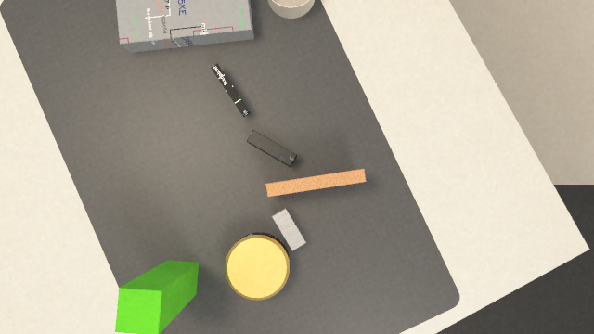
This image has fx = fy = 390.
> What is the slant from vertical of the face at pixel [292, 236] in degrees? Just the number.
90
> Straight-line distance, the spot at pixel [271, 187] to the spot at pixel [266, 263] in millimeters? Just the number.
104
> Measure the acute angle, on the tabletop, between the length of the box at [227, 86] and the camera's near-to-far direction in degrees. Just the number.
34
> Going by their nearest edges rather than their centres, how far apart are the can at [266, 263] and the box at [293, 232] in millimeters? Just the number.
6
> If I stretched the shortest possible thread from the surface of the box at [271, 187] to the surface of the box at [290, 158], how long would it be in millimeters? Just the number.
18
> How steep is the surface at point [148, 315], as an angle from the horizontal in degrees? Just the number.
0
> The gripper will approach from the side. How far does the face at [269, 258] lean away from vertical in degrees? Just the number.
90
